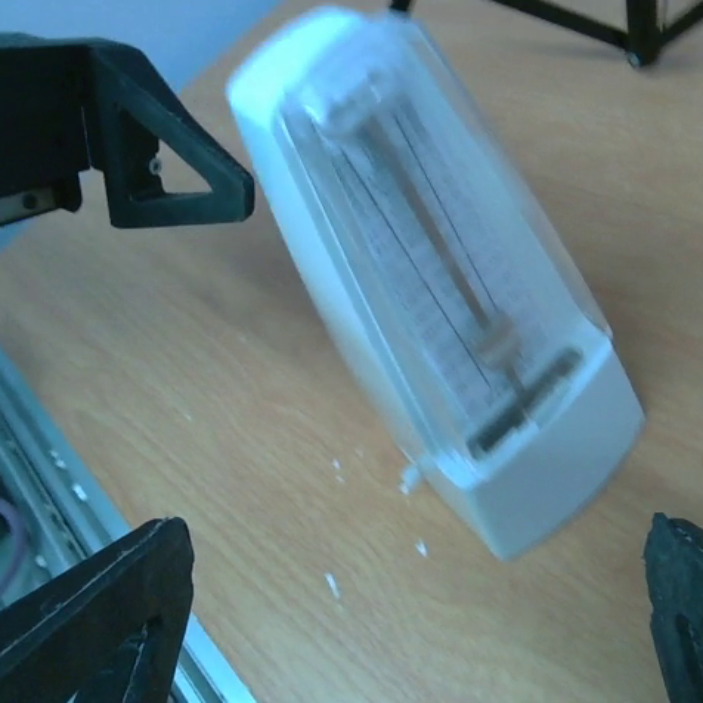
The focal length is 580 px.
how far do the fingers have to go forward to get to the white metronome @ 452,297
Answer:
9.4cm.
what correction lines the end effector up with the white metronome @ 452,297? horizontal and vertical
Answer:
1.0cm to the right and 0.8cm up.
